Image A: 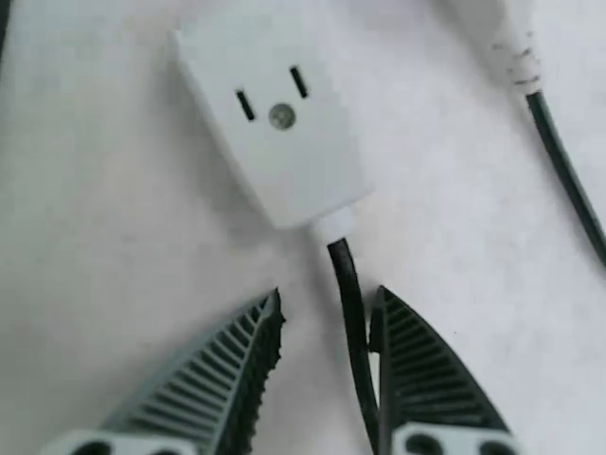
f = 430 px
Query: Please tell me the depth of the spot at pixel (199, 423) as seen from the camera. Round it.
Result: The picture puts the spot at pixel (199, 423) at a depth of 8 cm.
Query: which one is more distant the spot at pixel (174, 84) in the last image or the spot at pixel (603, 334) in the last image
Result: Between the spot at pixel (174, 84) in the last image and the spot at pixel (603, 334) in the last image, the more distant from the lens is the spot at pixel (603, 334) in the last image.
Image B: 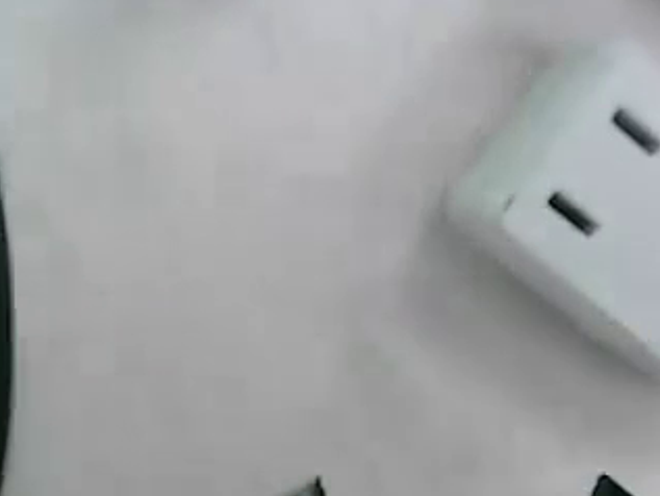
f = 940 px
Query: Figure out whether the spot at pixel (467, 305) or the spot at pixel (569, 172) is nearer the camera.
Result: The nearer to the camera, of the spot at pixel (569, 172) and the spot at pixel (467, 305), is the spot at pixel (569, 172).
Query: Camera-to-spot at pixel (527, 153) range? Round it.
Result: Measured from the camera, the spot at pixel (527, 153) is 11 cm away.
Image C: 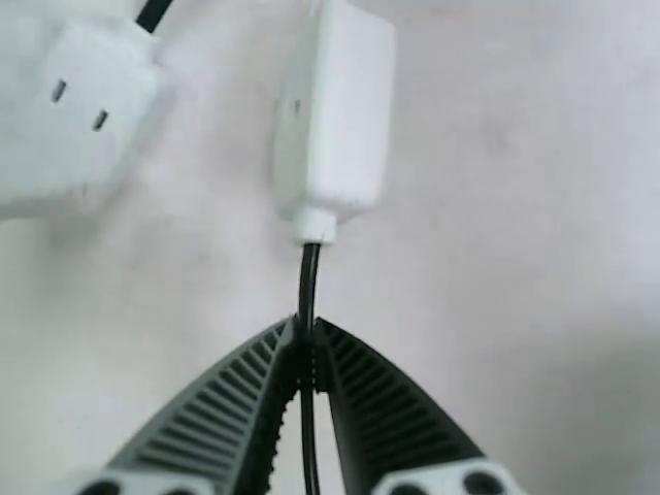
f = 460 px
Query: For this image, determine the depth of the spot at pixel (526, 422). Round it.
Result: The camera's distance to the spot at pixel (526, 422) comes out to 19 cm.
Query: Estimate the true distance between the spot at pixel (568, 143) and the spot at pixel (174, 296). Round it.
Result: The spot at pixel (174, 296) lies at a distance from the spot at pixel (568, 143) of about 14 cm.
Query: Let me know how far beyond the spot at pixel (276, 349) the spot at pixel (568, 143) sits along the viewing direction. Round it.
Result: Seen from the camera, the spot at pixel (568, 143) lies further off than the spot at pixel (276, 349) by about 4 cm.
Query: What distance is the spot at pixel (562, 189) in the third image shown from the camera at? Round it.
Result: Along the camera's viewing axis, the spot at pixel (562, 189) in the third image shown is 15 cm out.
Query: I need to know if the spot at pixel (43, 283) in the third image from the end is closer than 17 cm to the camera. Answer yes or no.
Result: yes
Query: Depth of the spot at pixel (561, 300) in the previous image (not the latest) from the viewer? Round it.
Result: The spot at pixel (561, 300) in the previous image (not the latest) appears at a camera distance of 12 cm.
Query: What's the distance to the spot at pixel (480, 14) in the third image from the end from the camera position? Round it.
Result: The camera is separated from the spot at pixel (480, 14) in the third image from the end by 10 cm.
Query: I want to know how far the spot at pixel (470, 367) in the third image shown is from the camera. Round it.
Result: From the lens, the spot at pixel (470, 367) in the third image shown is about 18 cm away.
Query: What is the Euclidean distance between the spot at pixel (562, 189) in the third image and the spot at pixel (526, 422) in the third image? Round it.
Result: Going straight from the spot at pixel (562, 189) in the third image to the spot at pixel (526, 422) in the third image covers 10 cm.
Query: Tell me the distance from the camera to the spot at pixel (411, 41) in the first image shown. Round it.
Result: The distance from the camera to the spot at pixel (411, 41) in the first image shown is 10 cm.
